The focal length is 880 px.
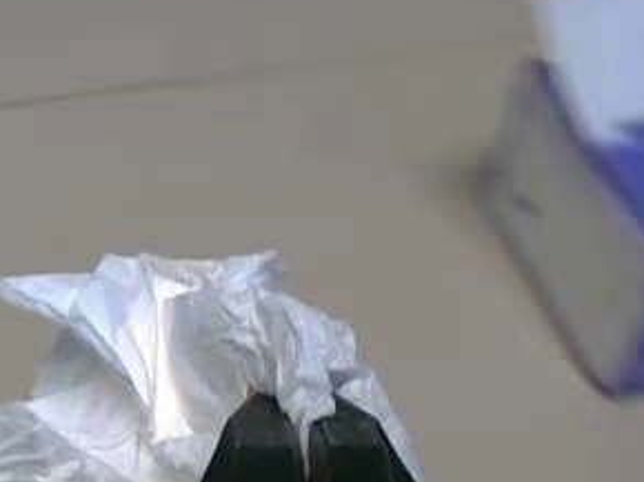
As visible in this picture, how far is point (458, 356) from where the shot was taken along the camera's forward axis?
26.4 centimetres

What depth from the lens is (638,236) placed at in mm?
231

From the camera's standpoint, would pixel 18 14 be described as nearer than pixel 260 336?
No

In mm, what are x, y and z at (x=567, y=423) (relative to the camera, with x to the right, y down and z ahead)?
(67, 51, 249)

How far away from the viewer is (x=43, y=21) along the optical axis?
1.312ft

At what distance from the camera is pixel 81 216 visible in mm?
302

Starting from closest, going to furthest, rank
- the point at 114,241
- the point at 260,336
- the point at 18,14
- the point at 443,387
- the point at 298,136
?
1. the point at 260,336
2. the point at 443,387
3. the point at 114,241
4. the point at 298,136
5. the point at 18,14

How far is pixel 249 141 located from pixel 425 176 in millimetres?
67

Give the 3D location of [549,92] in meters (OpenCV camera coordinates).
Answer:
(0.063, -0.041, 0.260)

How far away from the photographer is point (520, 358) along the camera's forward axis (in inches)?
10.43

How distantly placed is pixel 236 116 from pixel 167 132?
0.093ft

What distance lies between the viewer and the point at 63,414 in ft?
0.423

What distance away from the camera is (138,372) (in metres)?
0.127

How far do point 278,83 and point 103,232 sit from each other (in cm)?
11.0

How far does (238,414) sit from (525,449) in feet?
0.487

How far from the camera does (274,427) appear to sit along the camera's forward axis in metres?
0.109

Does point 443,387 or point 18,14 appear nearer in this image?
point 443,387

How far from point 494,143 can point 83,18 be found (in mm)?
195

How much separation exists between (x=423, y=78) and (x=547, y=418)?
0.560 feet

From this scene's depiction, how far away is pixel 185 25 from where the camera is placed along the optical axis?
40.0 cm

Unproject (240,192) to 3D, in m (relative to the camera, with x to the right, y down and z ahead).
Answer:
(-0.030, -0.017, 0.316)

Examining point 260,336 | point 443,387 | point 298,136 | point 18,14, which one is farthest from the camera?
point 18,14
